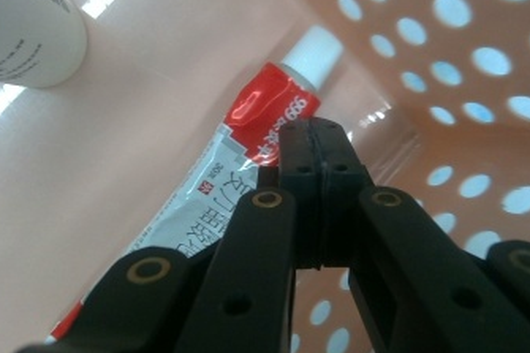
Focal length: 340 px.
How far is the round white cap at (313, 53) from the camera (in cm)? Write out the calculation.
Physical span ≈ 1.4 cm
Opposite edges: (298, 41), (333, 69)
Span in the image = √((333 − 298)² + (69 − 41)²) = 45 px
Distance from the camera = focal length × physical span ÷ span in the image = 340 × 1.4 ÷ 45 = 10.6 cm
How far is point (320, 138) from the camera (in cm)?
8.9
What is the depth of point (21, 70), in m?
0.083
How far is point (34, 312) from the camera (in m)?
0.116
